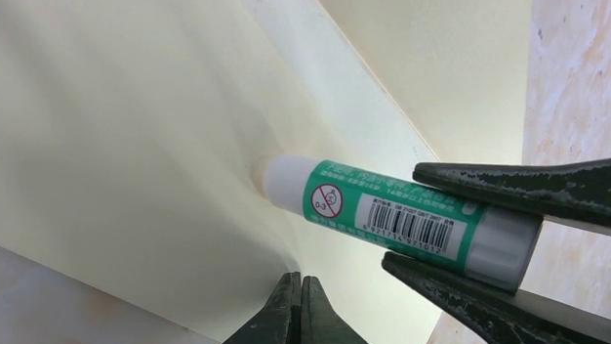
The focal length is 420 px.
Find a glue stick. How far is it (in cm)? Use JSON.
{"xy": [463, 235], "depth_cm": 9.5}
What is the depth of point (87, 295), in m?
0.11
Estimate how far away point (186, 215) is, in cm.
12.6
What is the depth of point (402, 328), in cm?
19.4
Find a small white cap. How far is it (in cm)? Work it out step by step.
Location: (506, 236)
Edge pixels: (489, 284), (514, 211)
Size in the image = sqrt((514 - 489)^2 + (284 - 211)^2) = 77 px
True size ≈ 1.7 cm
Depth = focal length * true size / size in the image = 420 * 1.7 / 77 = 9.3 cm
